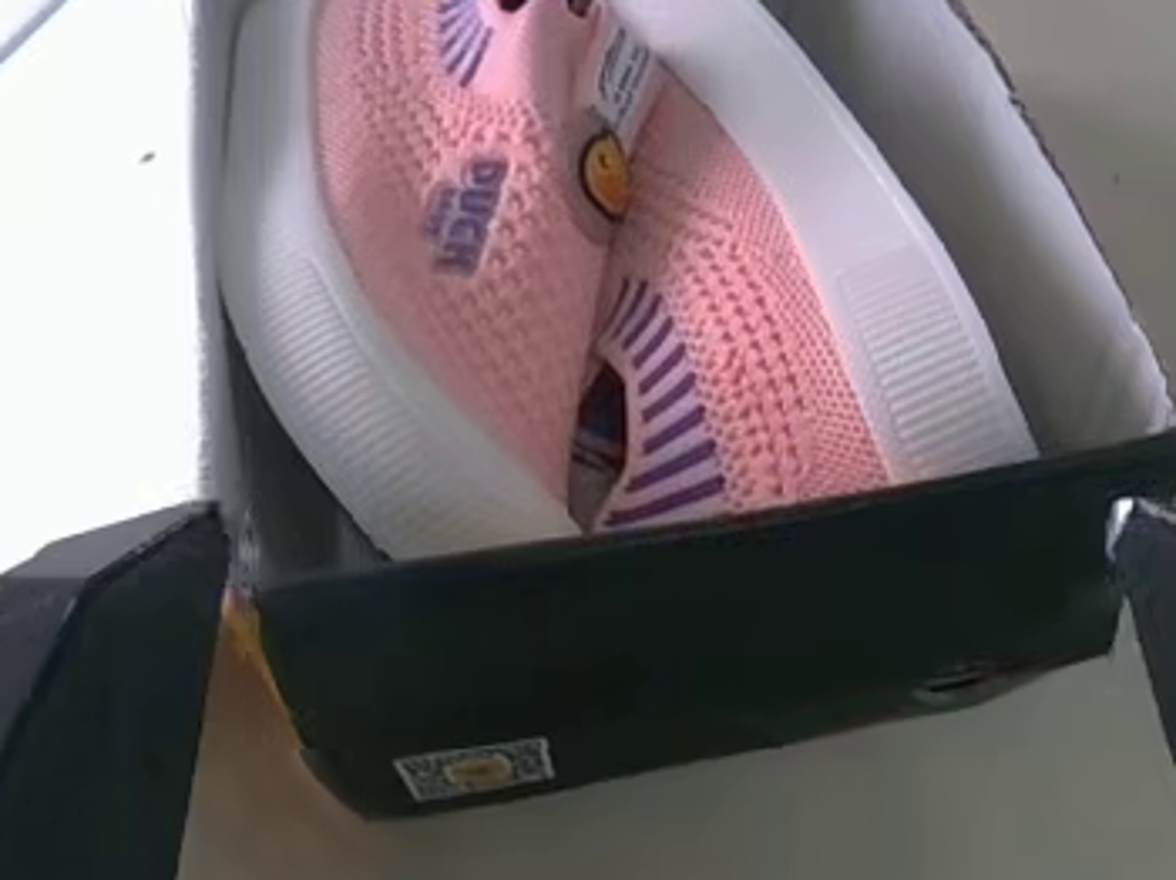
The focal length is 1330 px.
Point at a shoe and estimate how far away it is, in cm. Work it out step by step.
Pixel: (421, 176)
Endpoints: (219, 242), (611, 221)
Span in pixels = √((611 - 219)² + (242 - 221)²) = 393 px
Real span ≈ 5.9 cm
Distance = focal length · real span / span in pixels = 1330 · 5.9 / 393 = 20.0 cm
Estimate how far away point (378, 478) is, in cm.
18.1
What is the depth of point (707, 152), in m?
0.209
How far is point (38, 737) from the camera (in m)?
0.068
